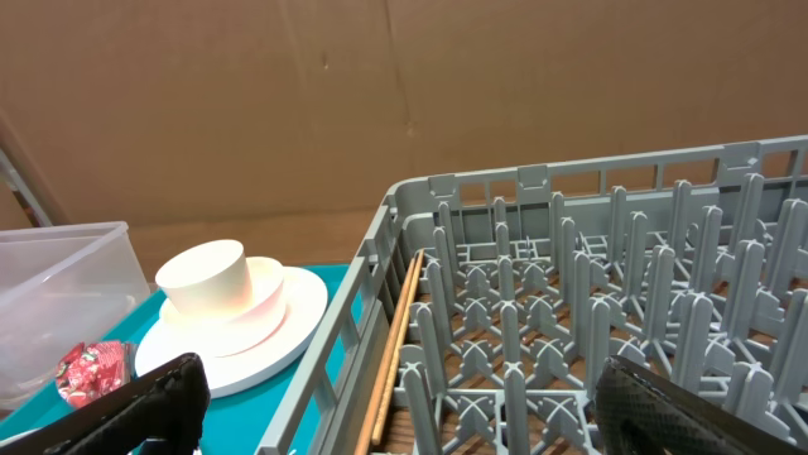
| fingertips to the red wrapper | 411 millimetres |
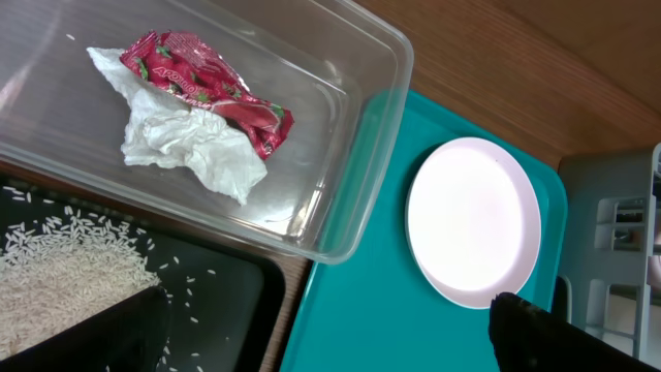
| fingertips to the white napkin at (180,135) | 211 millimetres |
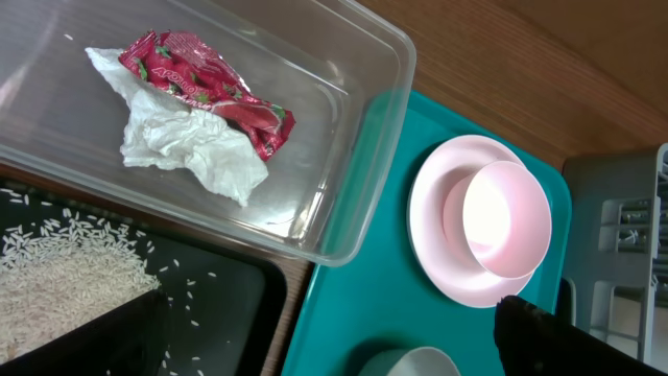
| fingertips to the white napkin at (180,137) | 212 millimetres |
